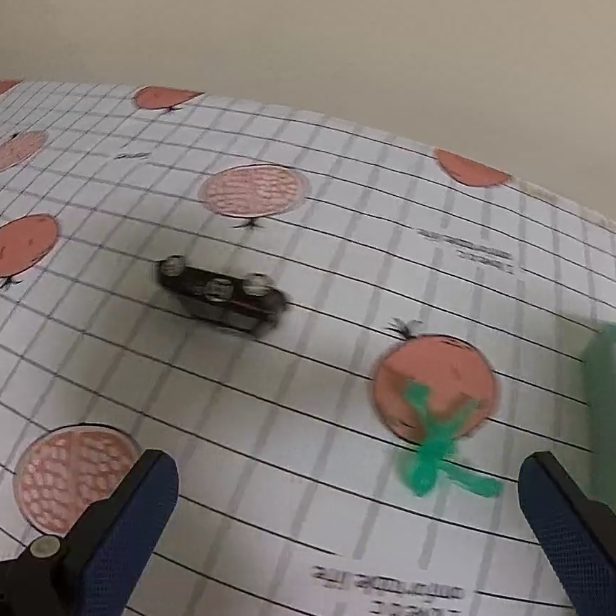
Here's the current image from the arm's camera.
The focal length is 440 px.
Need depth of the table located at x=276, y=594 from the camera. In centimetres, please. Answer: 15.9 cm.
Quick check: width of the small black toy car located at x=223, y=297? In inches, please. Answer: 1.0 in.
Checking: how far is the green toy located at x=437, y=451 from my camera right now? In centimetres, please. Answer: 19.5 cm.
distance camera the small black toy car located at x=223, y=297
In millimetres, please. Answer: 202 mm.
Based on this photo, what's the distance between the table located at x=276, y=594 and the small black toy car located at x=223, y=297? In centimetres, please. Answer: 13.6 cm.
